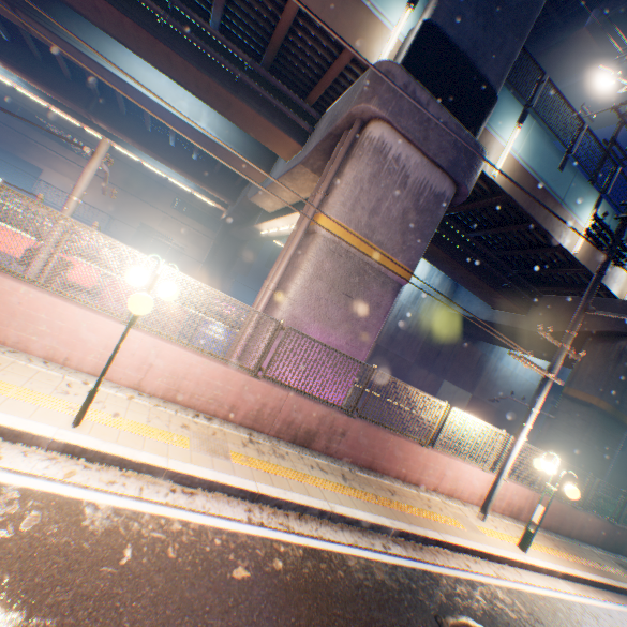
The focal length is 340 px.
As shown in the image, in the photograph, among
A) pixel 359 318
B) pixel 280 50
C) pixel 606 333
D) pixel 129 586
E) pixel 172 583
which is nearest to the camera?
pixel 129 586

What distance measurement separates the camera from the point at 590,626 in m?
6.89

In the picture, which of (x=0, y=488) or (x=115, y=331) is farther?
(x=115, y=331)

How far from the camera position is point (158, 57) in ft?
36.1

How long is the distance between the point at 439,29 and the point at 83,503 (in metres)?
12.1

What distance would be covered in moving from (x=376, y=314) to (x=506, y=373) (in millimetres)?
20878

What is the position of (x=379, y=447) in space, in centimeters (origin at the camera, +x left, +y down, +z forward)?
(-159, 320, 832)

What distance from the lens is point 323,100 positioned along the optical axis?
11.7m

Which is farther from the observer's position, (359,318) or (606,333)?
(606,333)

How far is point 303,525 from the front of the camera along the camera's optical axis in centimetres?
526

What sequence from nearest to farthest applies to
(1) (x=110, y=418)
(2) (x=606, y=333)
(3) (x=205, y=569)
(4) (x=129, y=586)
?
(4) (x=129, y=586)
(3) (x=205, y=569)
(1) (x=110, y=418)
(2) (x=606, y=333)

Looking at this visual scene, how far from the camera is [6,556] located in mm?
2850

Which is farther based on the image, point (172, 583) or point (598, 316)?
point (598, 316)

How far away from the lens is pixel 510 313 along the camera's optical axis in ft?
60.2

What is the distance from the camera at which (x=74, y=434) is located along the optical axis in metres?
4.30

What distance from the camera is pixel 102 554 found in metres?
3.27

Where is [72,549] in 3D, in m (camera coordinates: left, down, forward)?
(2.17, 2.12, 3.18)

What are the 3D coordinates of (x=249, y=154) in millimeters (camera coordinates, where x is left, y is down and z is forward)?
(3150, -7800, 16588)

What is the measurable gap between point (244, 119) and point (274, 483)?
11935mm

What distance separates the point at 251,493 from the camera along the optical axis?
16.8ft

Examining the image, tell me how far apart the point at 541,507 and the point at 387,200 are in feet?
27.8

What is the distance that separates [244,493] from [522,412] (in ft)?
93.2

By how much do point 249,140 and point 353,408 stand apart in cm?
1424
